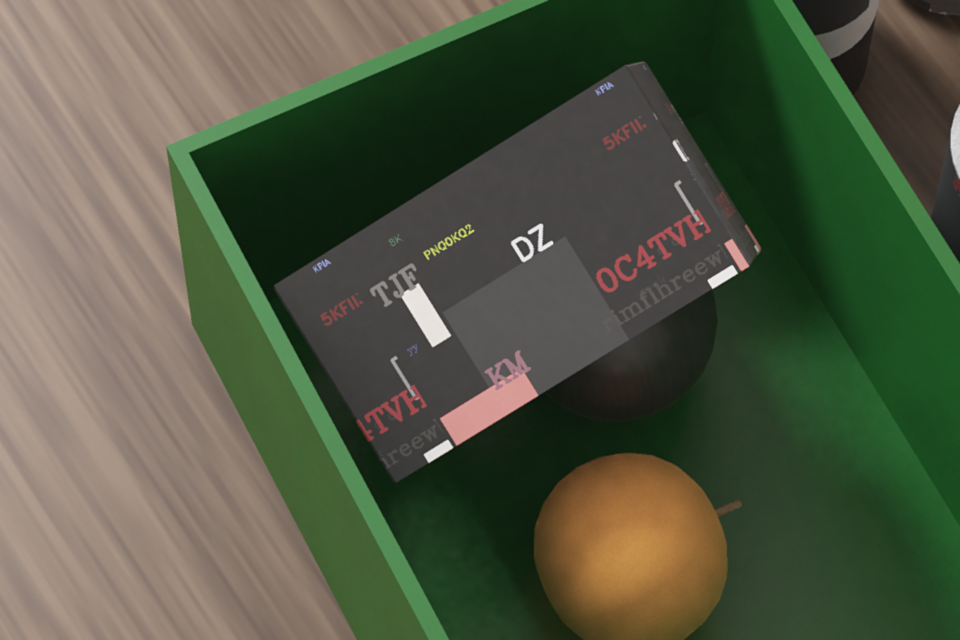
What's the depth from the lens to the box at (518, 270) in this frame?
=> 3.7 ft
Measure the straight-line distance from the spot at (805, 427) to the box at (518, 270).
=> 0.5 ft
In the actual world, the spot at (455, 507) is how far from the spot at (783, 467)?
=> 0.4 ft
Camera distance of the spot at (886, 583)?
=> 4.0 ft
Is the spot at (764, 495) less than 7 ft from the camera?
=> yep
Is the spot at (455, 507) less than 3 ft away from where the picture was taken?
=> nope
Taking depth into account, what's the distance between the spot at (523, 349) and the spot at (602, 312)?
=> 0.1 ft
